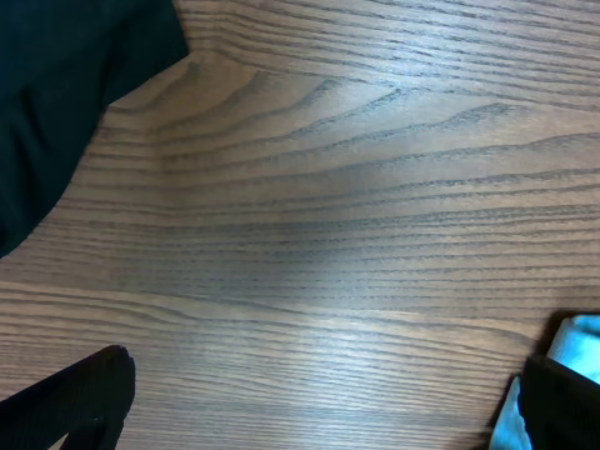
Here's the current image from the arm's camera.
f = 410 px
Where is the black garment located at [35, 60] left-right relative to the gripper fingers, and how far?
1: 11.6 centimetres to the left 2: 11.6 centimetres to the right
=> 1: 11.6 centimetres to the left
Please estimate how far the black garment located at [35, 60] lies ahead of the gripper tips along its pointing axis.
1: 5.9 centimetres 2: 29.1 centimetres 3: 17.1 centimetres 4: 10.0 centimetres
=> 4: 10.0 centimetres
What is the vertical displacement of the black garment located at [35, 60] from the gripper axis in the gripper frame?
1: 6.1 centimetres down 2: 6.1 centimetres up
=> 2: 6.1 centimetres up
